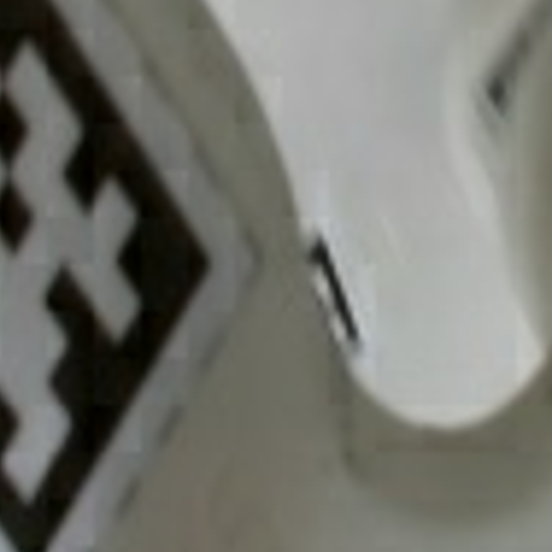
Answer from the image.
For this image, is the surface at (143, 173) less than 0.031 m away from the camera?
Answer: No
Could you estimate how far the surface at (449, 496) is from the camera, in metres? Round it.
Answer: 0.07 m
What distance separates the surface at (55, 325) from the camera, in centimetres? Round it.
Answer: 7 cm
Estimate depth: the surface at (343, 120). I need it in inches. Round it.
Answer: 8 in
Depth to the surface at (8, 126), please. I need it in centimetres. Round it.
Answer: 6 cm
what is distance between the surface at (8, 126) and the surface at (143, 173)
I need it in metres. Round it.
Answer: 0.01 m
